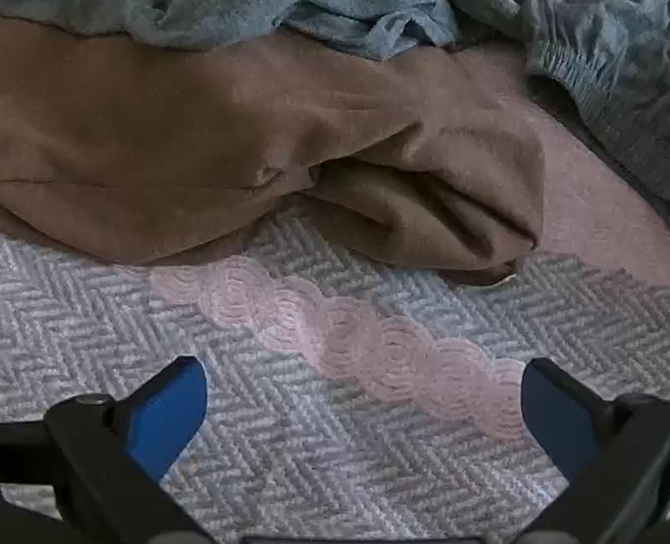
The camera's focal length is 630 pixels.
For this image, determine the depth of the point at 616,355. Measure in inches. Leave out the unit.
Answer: 10.7
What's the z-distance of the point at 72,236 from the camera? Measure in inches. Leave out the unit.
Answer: 11.4
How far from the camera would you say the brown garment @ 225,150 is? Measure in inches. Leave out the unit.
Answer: 10.7
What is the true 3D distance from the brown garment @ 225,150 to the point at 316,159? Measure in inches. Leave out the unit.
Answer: 1.7
